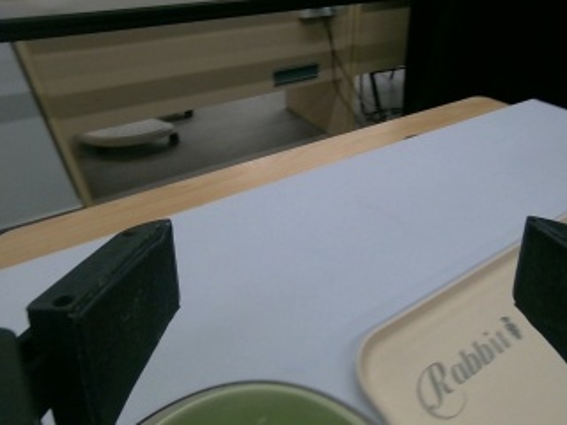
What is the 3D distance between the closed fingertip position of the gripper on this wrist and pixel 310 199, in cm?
30.5

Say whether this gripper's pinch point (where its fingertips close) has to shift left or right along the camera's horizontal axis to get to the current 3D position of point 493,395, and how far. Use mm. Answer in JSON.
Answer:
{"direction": "right", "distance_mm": 114}

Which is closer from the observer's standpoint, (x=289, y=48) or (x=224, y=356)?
(x=224, y=356)

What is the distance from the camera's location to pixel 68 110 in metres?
1.23

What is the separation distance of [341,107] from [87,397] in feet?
5.87

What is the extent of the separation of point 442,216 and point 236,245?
0.677 feet

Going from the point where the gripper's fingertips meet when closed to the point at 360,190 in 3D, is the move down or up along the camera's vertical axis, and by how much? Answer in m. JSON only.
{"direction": "up", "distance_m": 0.032}

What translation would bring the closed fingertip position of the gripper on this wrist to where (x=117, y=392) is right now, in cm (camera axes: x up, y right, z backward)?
(-2.5, -4.6, 4.2)

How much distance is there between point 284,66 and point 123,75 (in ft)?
1.93

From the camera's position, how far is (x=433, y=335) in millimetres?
267

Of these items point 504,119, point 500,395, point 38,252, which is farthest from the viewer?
point 504,119

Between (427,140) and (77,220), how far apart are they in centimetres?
44.6

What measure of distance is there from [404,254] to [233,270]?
153mm

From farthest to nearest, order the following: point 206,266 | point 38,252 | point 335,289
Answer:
point 38,252 > point 206,266 > point 335,289

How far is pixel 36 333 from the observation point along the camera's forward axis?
0.201ft

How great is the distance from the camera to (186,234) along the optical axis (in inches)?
14.72

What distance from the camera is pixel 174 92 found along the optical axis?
1358 mm

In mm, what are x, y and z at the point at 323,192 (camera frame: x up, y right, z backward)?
(23, 45, -426)

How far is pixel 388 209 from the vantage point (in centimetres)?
39.5

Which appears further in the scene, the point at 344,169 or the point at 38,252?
the point at 344,169

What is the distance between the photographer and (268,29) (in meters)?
1.39

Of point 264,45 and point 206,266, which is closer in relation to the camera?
point 206,266

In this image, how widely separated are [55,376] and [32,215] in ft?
4.81

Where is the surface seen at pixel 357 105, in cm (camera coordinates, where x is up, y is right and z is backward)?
(50.2, 34.7, -178.5)

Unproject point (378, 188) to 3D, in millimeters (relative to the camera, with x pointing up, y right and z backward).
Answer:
(27, 107, -427)

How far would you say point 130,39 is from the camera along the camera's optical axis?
1.20 m

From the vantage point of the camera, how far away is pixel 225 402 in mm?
168
